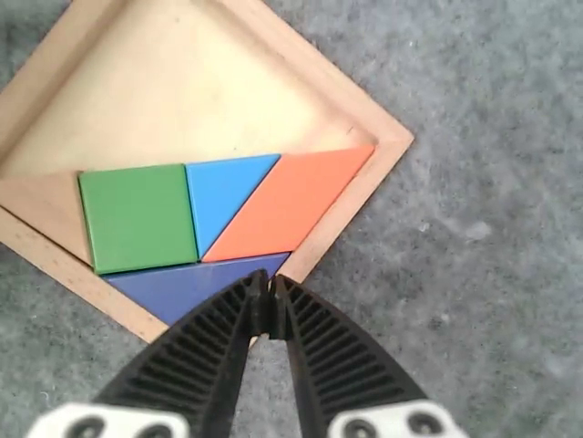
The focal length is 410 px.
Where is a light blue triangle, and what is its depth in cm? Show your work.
Location: (223, 196)
Endpoints: (186, 165), (240, 206)
Apparent size = √((240 - 186)² + (206 - 165)²) = 68 px
Physical size ≈ 2.5 cm
Distance from the camera = focal length × physical size / apparent size = 410 × 2.5 / 68 = 15.1 cm
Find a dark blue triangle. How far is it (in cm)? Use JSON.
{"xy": [192, 287], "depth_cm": 15.3}
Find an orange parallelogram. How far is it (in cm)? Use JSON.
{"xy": [287, 205], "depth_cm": 15.3}
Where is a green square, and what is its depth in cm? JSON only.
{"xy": [138, 219], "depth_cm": 15.0}
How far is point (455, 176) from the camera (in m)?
0.168
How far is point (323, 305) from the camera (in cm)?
11.3
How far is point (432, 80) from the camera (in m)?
0.165
